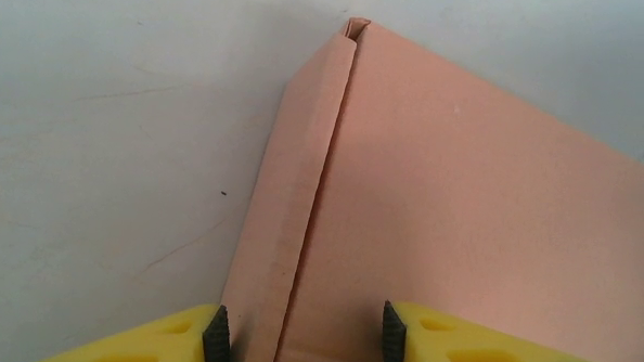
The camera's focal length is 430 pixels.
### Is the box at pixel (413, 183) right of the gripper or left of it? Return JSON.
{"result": "right"}

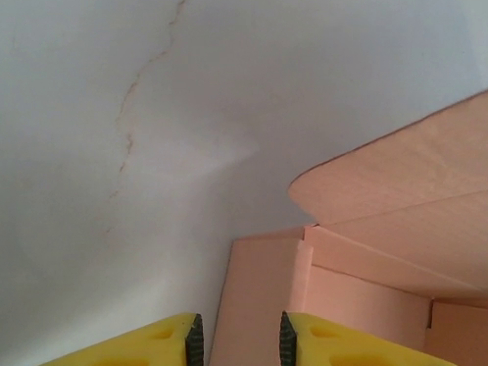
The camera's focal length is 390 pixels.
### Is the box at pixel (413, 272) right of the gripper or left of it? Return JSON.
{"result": "right"}

